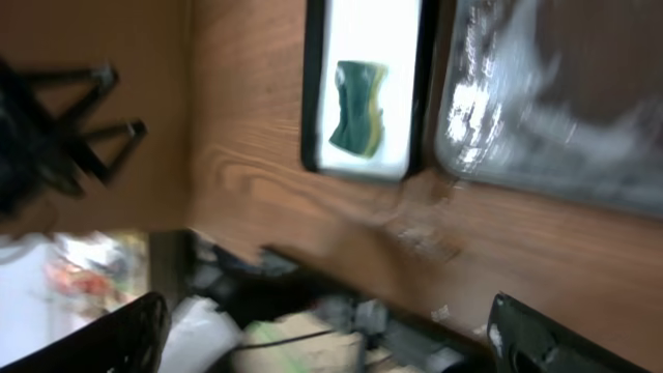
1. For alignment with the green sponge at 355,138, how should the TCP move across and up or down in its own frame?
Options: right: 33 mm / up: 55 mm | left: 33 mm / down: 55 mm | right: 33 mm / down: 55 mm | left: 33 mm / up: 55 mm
right: 33 mm / down: 55 mm
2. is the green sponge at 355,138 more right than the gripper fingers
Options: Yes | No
Yes
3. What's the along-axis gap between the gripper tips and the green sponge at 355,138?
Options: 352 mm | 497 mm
352 mm
